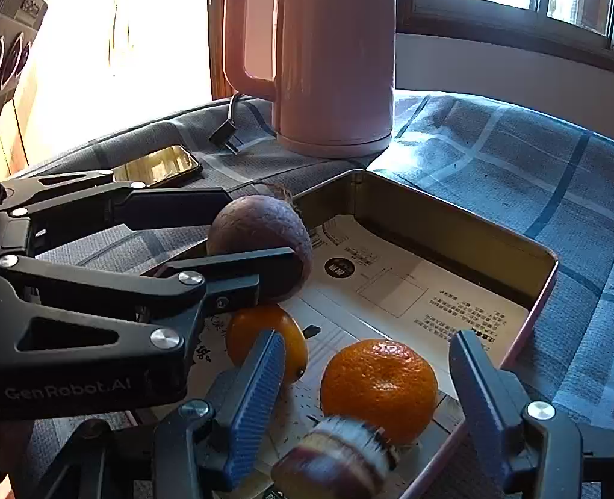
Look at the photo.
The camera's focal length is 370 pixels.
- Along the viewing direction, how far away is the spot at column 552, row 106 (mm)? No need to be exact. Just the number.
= 1170
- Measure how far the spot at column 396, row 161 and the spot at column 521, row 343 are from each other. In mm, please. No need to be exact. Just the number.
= 249
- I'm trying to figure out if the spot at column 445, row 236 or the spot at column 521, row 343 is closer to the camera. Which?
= spot at column 521, row 343
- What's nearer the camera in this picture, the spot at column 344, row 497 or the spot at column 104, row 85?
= spot at column 344, row 497
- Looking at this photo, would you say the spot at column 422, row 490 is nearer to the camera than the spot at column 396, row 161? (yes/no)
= yes
